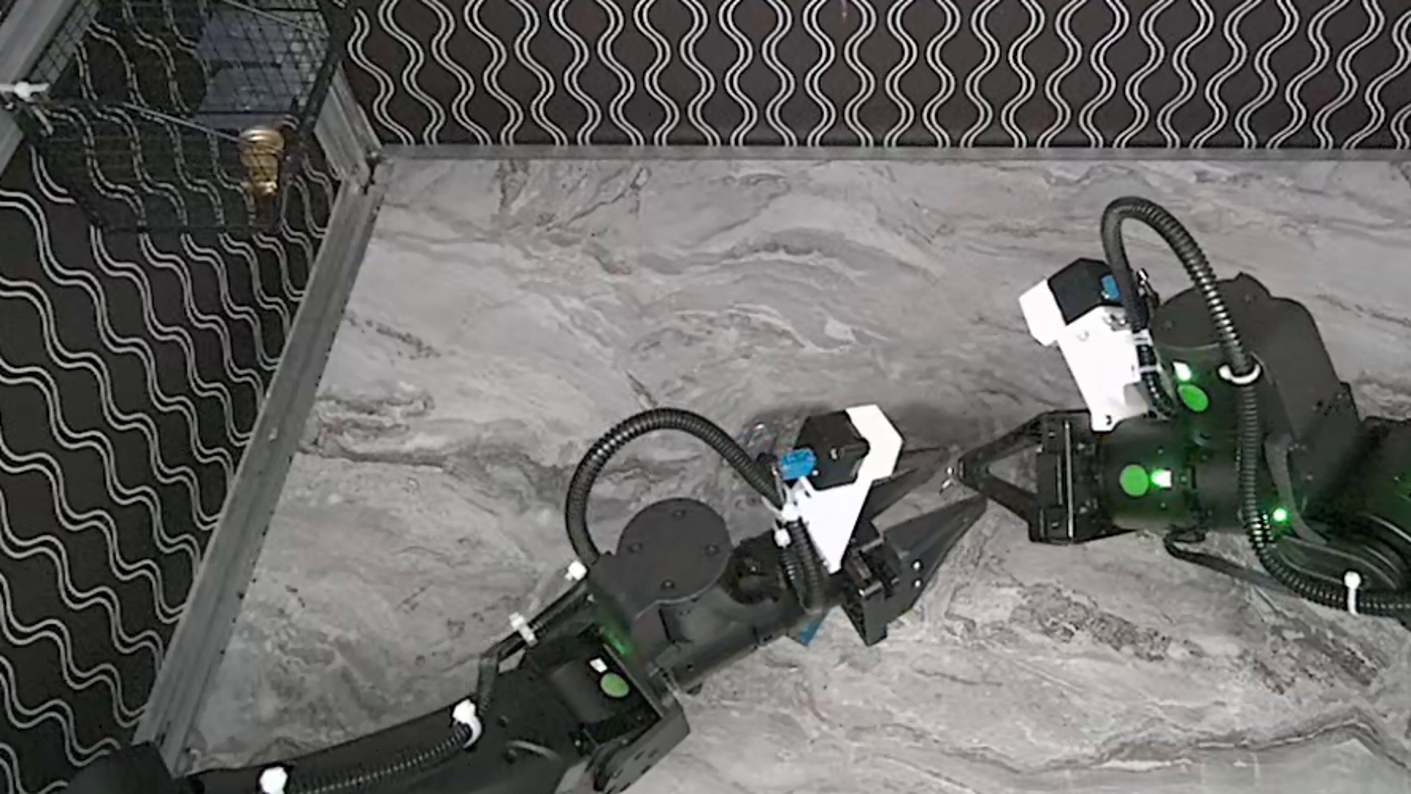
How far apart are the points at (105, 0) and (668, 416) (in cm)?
53.7
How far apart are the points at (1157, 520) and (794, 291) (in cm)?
58.1
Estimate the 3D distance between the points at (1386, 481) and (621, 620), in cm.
35.4
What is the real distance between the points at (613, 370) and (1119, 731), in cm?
51.9
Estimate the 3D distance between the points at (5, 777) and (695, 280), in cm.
62.1
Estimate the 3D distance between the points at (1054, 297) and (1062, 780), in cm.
40.3
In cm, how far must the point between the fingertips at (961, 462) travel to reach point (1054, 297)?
11.8
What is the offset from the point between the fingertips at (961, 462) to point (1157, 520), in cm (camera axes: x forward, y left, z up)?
-10.2, -8.9, -1.3
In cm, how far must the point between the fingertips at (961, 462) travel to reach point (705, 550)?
17.2
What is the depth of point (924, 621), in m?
0.91
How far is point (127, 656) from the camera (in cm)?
89.0
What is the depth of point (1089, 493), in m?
0.60
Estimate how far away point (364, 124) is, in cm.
122.9
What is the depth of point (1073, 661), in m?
0.90
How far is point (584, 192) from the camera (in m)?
1.19
